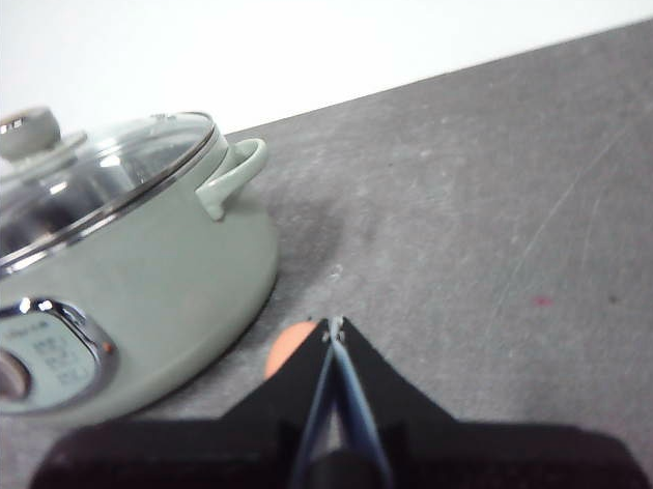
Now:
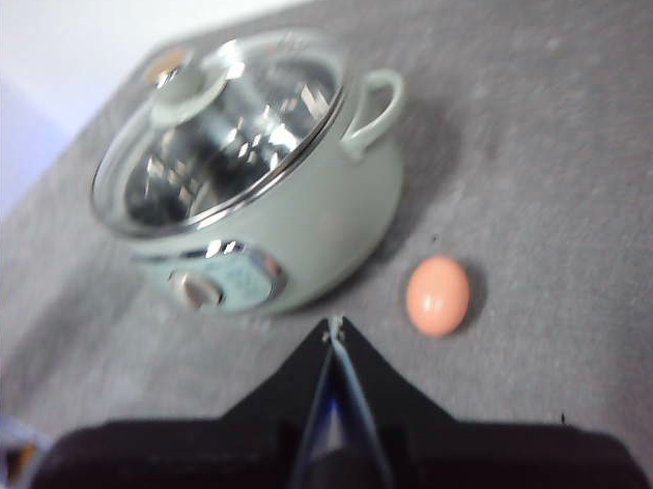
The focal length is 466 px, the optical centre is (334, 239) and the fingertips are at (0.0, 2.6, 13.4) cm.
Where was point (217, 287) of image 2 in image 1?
[21, 365]
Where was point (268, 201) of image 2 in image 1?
[98, 245]
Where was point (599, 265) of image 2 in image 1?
[474, 324]
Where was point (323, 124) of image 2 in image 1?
[177, 168]
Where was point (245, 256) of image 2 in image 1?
[61, 319]
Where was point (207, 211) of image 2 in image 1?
[16, 252]
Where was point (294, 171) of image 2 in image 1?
[134, 212]
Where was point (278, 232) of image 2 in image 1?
[109, 289]
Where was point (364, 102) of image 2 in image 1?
[227, 162]
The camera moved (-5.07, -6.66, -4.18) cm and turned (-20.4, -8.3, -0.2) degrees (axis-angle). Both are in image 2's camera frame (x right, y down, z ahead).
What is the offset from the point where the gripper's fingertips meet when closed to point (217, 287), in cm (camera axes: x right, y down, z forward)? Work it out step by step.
Match in image 1: (21, 365)
Lens distortion: small
Corrected for the turn = (21, 365) rotated by (20.4, 8.3, 0.2) degrees = (118, 192)
Parallax in x = 118 - 217 = -99 px
Pixels from centre = 118 - 334 = -216 px
Depth = (focal length * move right - pixels from centre * move ahead) / parallax = (466 * (-5.07) - (-216) * (-4.18)) / (-99) = (-2362.62 - 902.88) / (-99) = -3265.5 / (-99) = 33.0 cm
Right of the camera = (x - centre x) * depth / focal length = (217 - 334) * 33.0 / 466 = -8.3 cm
Down from the camera = (y - centre y) * depth / focal length = (287 - 239) * 33.0 / 466 = 3.4 cm
From the fingertips = (right, down, depth) - fingertips = (-8.3, 3.4, 33.0) - (0.0, 2.6, 13.4) = (-8.3, 0.8, 19.6) cm
Between the fingers? no
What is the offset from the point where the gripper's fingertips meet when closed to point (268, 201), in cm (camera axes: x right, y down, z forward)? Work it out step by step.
Match in image 1: (98, 245)
Lens distortion: small
Corrected for the turn = (98, 245) rotated by (20.4, 8.3, 0.2) degrees = (167, 77)
Parallax in y = 77 - 201 = -124 px
Pixels from centre = 77 - 239 = -162 px
Depth = (focal length * move down - pixels from centre * move ahead) / parallax = (466 * (-6.66) - (-162) * (-4.18)) / (-124) = (-3103.56 - 677.16) / (-124) = -3780.72 / (-124) = 30.5 cm
Right of the camera = (x - centre x) * depth / focal length = (268 - 334) * 30.5 / 466 = -4.3 cm
Down from the camera = (y - centre y) * depth / focal length = (201 - 239) * 30.5 / 466 = -2.5 cm
From the fingertips = (right, down, depth) - fingertips = (-4.3, -2.5, 30.5) - (0.0, 2.6, 13.4) = (-4.3, -5.1, 17.1) cm
Between the fingers? no
